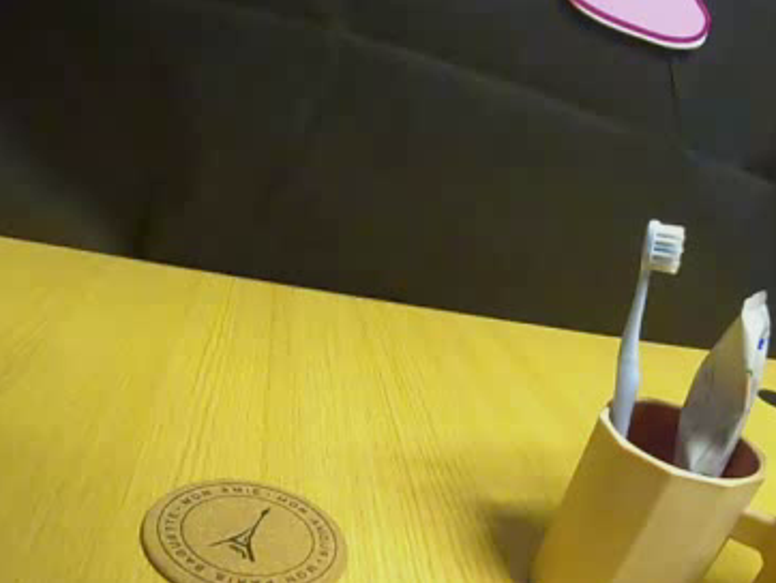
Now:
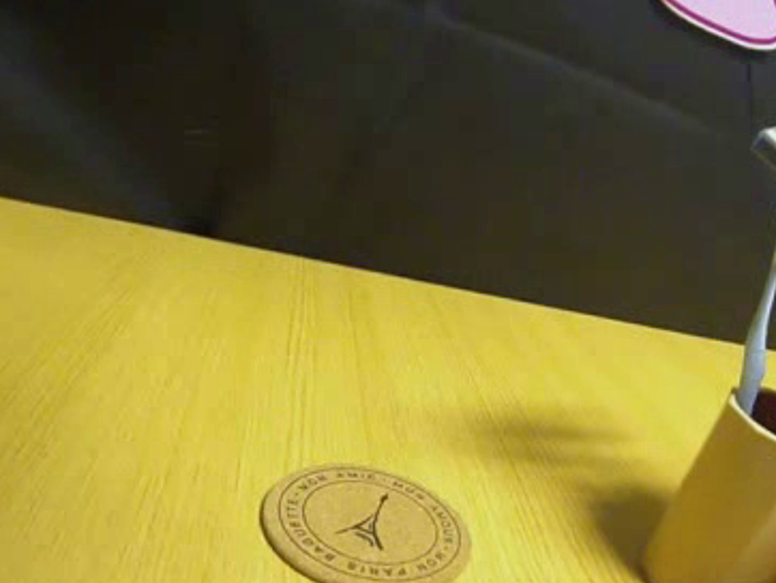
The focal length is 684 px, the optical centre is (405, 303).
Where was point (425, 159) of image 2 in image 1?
[342, 174]
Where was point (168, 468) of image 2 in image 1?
[63, 484]
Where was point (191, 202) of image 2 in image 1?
[119, 225]
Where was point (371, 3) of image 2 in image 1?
[278, 22]
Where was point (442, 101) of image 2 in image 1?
[355, 116]
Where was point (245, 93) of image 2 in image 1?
[162, 117]
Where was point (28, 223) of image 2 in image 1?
out of view
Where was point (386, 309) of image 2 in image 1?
[306, 324]
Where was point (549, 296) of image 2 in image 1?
[479, 305]
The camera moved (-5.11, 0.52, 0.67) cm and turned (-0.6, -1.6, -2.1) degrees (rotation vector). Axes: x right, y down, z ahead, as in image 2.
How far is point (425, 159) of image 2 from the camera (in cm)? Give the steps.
Match in image 1: (342, 174)
Lens distortion: too large to triangulate
Depth ~ 57.3 cm
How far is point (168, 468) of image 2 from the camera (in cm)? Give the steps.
Match in image 1: (63, 484)
Lens distortion: too large to triangulate
Depth ~ 28.1 cm
